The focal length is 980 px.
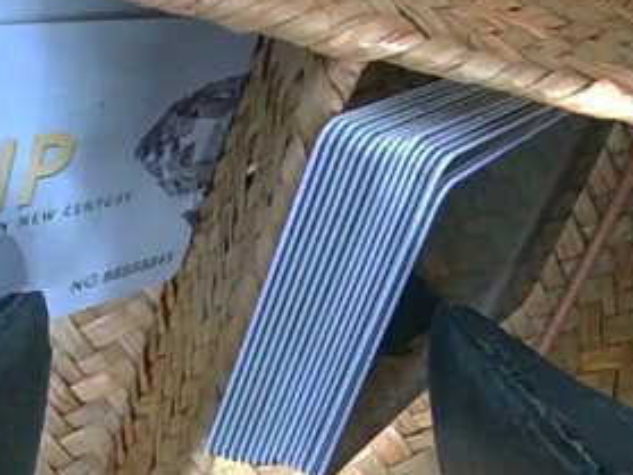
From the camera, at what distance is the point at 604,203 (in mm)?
204

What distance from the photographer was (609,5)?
0.172m

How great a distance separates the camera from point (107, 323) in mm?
202

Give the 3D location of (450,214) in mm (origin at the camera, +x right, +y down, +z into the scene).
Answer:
(17, -3, 130)

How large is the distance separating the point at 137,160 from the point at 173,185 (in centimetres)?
1.4

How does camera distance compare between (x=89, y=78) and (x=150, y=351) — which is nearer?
(x=89, y=78)

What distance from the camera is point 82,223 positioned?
0.154 m

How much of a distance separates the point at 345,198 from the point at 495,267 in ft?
0.139

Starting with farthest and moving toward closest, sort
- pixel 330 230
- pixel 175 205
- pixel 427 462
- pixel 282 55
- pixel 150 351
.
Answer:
pixel 427 462
pixel 150 351
pixel 175 205
pixel 282 55
pixel 330 230

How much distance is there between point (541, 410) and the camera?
9.8 cm

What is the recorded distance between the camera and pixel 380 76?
0.433ft

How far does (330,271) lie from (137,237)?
0.052 meters

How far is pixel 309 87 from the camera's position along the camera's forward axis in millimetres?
120

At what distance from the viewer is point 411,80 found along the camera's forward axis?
0.138m

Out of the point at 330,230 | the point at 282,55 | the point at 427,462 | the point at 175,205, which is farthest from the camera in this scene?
the point at 427,462

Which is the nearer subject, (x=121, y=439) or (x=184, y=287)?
(x=184, y=287)

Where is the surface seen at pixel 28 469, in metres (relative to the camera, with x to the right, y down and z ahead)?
(-0.040, 0.032, 0.134)

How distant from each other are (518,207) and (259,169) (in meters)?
0.040

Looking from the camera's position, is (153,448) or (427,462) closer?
(153,448)

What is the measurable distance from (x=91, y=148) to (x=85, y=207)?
0.037ft

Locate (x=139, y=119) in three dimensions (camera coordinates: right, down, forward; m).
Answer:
(-0.028, -0.019, 0.151)

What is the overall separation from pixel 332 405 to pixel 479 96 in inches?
1.94

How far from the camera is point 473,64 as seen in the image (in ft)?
0.384
